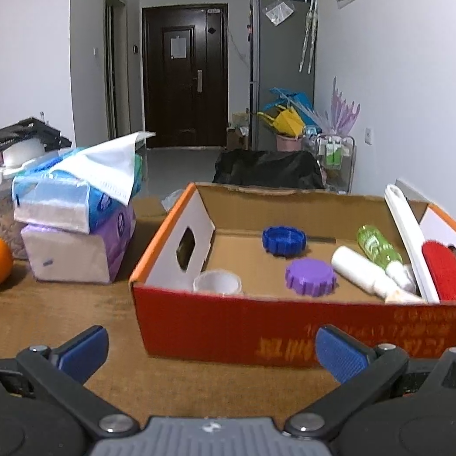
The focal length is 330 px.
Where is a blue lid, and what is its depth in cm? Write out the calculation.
Location: (284, 240)
Edges: (262, 242), (306, 242)
Span in the image = 306 − 262 = 44 px
Real span ≈ 5.3 cm
Distance from the camera = focal length × real span ÷ span in the image = 330 × 5.3 ÷ 44 = 39.8 cm
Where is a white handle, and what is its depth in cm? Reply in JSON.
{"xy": [413, 242], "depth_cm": 29.8}
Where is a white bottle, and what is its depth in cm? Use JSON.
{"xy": [363, 269], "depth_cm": 31.1}
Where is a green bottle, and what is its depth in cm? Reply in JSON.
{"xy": [376, 246], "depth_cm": 34.9}
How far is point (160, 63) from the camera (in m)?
3.936
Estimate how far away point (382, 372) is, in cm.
7.8
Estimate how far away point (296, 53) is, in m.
2.399
